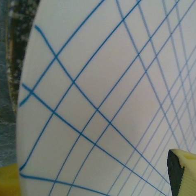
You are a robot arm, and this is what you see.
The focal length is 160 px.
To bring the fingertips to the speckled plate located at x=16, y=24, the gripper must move 4.3 cm to the left, 7.1 cm up and 0.3 cm forward.
